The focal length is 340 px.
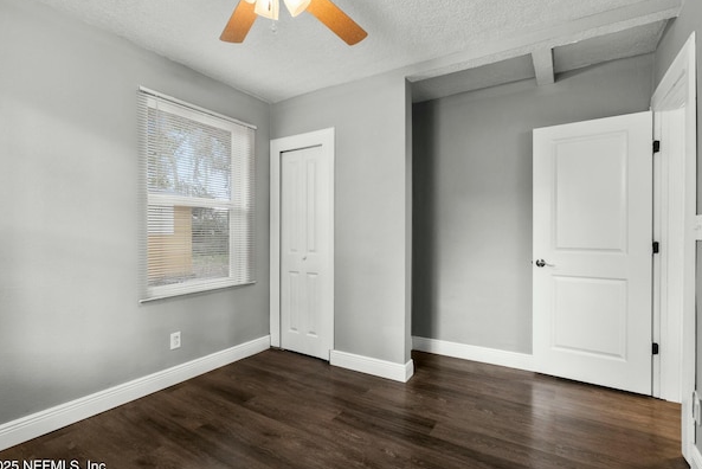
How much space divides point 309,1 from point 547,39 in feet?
5.43

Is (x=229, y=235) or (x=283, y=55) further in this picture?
(x=229, y=235)

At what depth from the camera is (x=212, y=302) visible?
2962mm

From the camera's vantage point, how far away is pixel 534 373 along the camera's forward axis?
9.20ft

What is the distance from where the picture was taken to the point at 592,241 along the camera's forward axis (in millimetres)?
2553

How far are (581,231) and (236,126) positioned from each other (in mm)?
3073

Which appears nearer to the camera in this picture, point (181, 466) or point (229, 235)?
point (181, 466)

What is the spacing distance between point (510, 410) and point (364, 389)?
1025 mm

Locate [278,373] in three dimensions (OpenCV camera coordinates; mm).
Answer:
(-610, 1178, 2853)

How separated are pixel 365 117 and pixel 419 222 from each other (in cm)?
119

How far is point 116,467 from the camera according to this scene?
1711mm

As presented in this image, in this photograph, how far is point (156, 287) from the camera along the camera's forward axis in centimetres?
257

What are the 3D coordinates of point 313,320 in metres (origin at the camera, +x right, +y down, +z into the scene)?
(-0.36, 0.83, 3.25)

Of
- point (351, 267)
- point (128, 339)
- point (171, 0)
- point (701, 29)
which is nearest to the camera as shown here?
point (701, 29)

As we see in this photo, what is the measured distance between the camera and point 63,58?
81.9 inches

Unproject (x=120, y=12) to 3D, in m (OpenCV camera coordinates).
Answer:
(-1.41, -1.36, 2.08)

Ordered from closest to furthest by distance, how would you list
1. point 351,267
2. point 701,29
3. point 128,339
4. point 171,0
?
1. point 701,29
2. point 171,0
3. point 128,339
4. point 351,267

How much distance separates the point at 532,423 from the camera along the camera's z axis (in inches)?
81.3

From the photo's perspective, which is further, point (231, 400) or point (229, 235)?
point (229, 235)

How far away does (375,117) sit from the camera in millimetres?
2875

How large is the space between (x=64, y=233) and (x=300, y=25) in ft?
6.46

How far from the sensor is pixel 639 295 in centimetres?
240

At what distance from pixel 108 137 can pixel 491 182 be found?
9.96 ft
